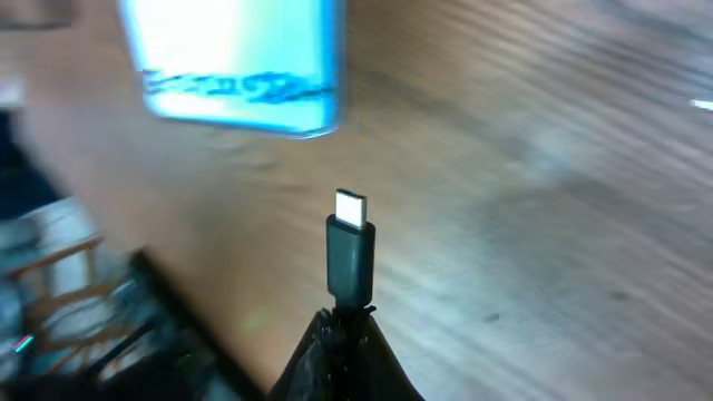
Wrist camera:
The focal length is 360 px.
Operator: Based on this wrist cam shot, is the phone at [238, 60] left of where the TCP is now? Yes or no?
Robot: yes
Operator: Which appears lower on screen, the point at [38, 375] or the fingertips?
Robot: the point at [38, 375]
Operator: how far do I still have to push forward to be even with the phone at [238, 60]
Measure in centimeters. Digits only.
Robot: 4.0
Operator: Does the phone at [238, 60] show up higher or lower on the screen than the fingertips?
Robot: higher
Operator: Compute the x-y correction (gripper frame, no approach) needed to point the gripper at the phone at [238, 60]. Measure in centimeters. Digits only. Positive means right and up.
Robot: -3.4, 6.4
